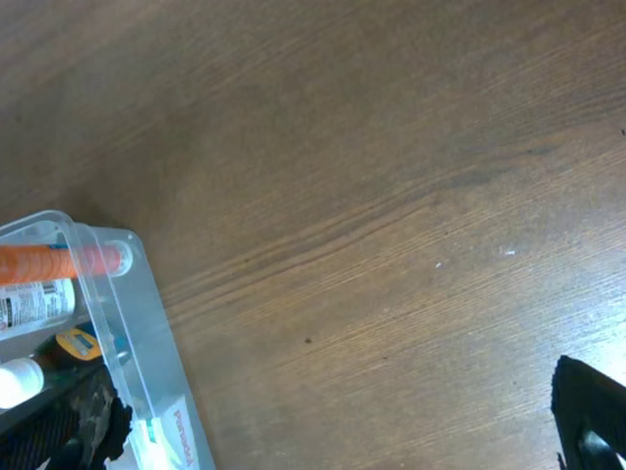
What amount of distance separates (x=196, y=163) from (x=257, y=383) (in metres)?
0.205

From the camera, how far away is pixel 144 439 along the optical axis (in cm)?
30.4

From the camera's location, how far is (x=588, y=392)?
0.254ft

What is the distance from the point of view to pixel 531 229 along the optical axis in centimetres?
33.3

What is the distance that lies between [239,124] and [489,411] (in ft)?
1.057

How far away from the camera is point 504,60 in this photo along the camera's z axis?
33.5 cm

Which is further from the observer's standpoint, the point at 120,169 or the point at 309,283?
the point at 120,169

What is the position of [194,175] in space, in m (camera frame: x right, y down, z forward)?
(-0.107, -0.054, 0.387)

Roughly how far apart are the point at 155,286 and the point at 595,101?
1.322 ft

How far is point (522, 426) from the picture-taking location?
0.336 meters

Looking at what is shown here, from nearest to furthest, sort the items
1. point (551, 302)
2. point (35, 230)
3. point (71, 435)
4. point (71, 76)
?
point (71, 435)
point (35, 230)
point (551, 302)
point (71, 76)

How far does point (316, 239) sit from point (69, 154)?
0.845 ft

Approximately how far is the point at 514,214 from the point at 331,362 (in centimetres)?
19.4

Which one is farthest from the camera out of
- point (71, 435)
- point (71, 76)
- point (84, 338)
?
point (71, 76)

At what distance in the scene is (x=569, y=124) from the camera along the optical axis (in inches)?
12.86

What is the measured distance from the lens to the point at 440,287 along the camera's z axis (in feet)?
1.137

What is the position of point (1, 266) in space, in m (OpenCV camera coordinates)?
(-0.197, 0.020, 0.268)

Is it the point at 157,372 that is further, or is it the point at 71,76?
the point at 71,76

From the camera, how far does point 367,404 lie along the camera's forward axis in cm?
35.9

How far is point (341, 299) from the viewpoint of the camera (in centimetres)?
36.2

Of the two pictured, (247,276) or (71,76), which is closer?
(247,276)

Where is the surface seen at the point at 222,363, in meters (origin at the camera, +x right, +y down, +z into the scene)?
(-0.082, 0.116, 0.384)

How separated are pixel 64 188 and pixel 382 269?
12.42 inches
